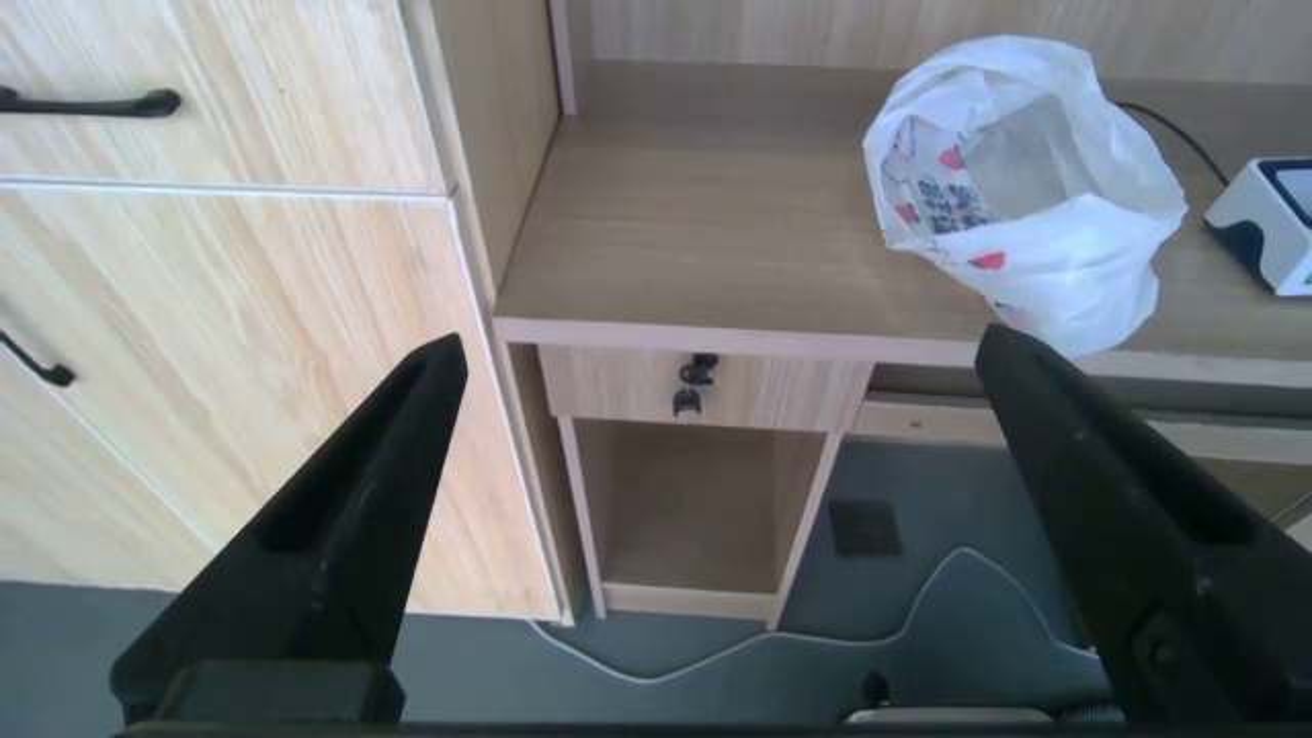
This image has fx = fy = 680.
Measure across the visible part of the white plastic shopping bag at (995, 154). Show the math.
Physical size ~ 25.3 cm
Endpoints: (893, 88), (1151, 255)
Apparent size = sqrt((1151 - 893)**2 + (255 - 88)**2) = 307 px
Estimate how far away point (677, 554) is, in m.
0.96
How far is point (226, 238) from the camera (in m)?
0.47
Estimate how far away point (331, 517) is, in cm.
9.1
